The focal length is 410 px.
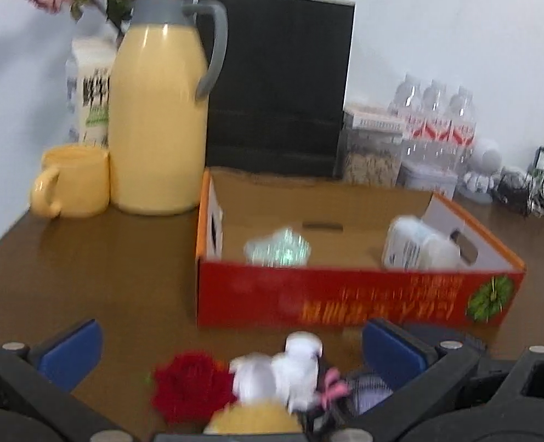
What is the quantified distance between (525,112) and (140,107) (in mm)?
842

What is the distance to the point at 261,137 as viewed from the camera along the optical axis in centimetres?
67.0

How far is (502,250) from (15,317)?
1.639 feet

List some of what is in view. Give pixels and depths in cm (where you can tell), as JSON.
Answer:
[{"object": "yellow thermos jug", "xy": [161, 117], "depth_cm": 49.6}, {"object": "open red cardboard box", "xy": [345, 293], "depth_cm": 33.7}, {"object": "white bottle", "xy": [421, 244], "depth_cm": 41.5}, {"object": "clear crinkled wrapper", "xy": [278, 246]}]

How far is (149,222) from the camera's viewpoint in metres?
0.520

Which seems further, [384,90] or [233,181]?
[384,90]

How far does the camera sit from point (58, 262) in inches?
15.81

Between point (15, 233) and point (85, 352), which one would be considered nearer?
point (85, 352)

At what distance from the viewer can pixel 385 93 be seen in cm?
77.3

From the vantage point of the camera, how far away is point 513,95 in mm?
792

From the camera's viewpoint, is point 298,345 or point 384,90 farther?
point 384,90

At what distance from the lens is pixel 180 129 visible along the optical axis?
512 millimetres

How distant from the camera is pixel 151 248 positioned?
0.460m

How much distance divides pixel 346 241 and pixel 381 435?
48.4 cm

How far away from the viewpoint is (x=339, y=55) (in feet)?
2.038

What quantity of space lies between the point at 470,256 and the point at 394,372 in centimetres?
40.1

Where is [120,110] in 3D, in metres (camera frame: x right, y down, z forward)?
(-0.196, -0.145, 0.495)

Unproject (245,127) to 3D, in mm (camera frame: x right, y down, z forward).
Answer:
(-42, -154, 662)
